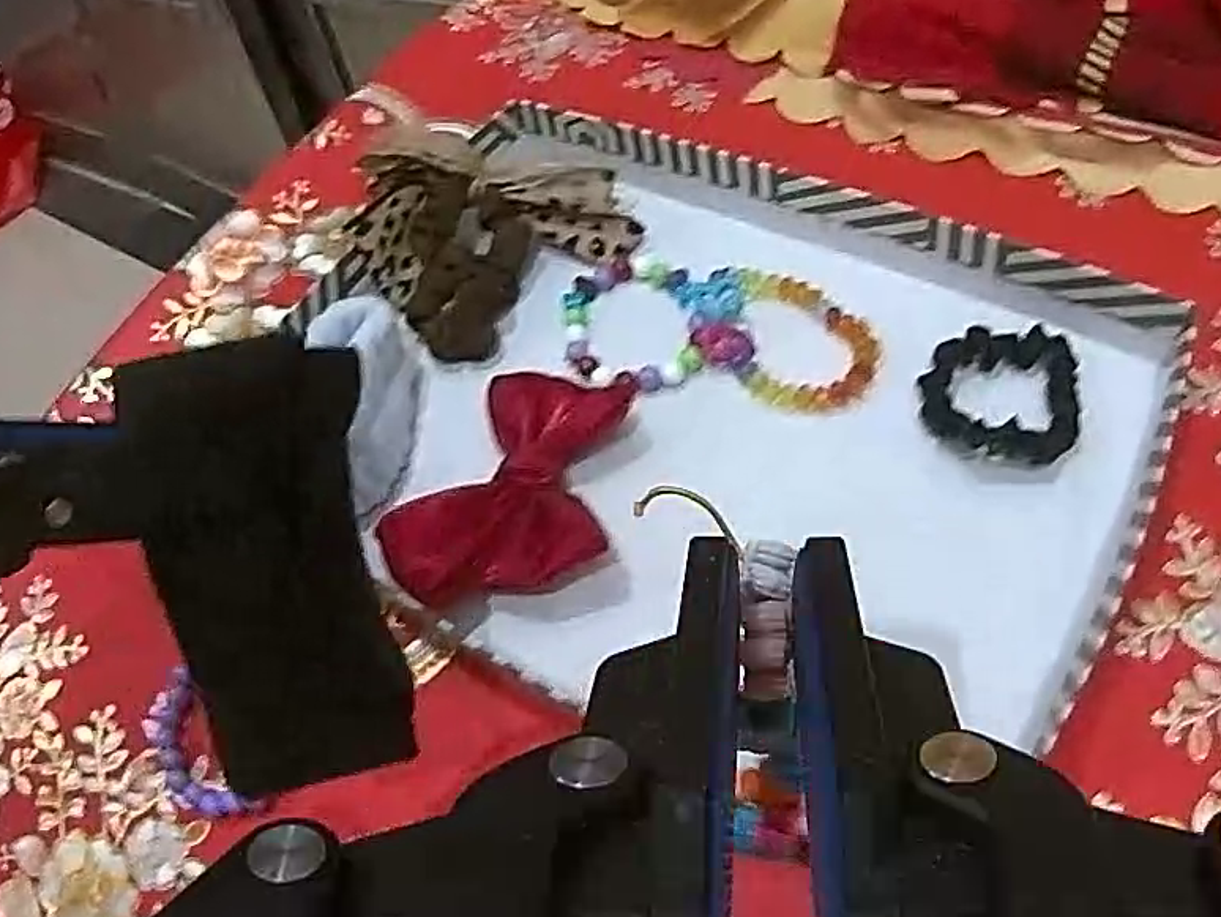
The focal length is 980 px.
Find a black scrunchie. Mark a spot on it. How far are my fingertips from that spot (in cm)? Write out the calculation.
Where the fingertips would meet: pixel (752, 589), depth ~ 12.9 cm
Black scrunchie: pixel (1045, 351), depth ~ 36.0 cm
Ahead = object depth - fingertip depth = 36.0 - 12.9 = 23.1 cm
Right of the fingertips ~ 11.4 cm
Down from the fingertips ~ -2.5 cm
Straight-line distance = sqrt(ahead**2 + right**2 + down**2) = sqrt(23.1**2 + 11.4**2 + (-2.5)**2) = 25.9 cm
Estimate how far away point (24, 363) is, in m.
1.609
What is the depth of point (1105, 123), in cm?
46.0
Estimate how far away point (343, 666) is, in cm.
18.0
